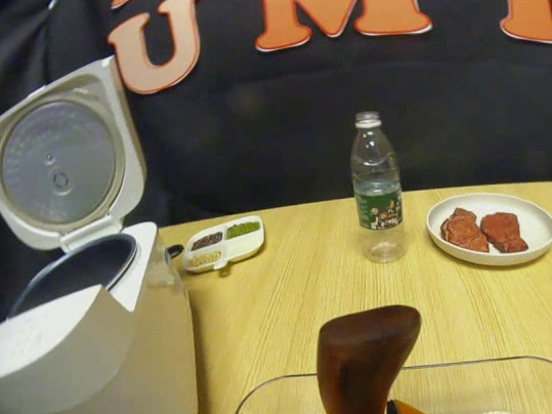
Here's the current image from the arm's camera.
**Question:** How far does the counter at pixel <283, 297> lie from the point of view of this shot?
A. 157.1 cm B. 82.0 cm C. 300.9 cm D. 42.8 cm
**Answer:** D

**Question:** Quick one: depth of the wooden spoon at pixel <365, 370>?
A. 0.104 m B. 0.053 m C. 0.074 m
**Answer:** C

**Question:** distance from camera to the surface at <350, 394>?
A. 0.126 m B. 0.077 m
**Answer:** B

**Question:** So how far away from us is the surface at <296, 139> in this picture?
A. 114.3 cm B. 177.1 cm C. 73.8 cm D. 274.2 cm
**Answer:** C

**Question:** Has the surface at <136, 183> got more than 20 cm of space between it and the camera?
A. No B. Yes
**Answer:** B

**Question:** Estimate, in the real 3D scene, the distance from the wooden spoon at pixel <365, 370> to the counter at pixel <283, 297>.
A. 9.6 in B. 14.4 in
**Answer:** B

